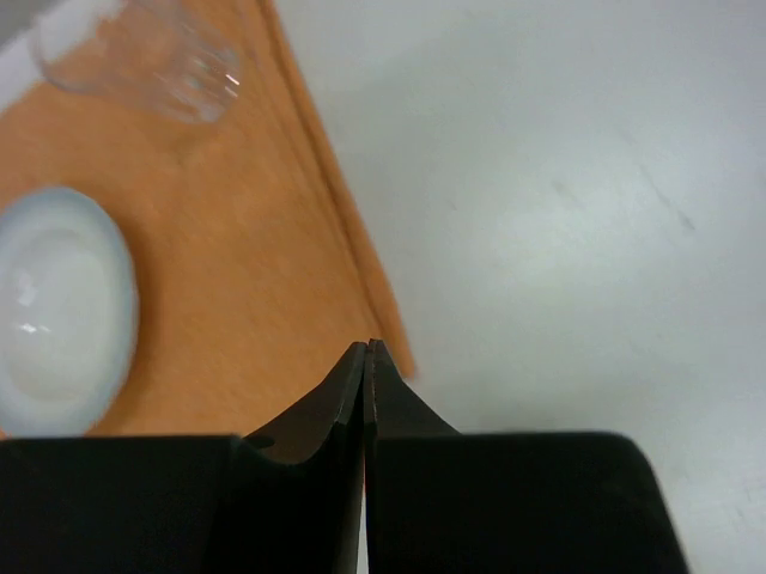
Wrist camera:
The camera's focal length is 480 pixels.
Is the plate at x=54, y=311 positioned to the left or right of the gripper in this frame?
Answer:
Left!
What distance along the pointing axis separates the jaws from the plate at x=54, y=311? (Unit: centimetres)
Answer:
13.6 centimetres ahead.
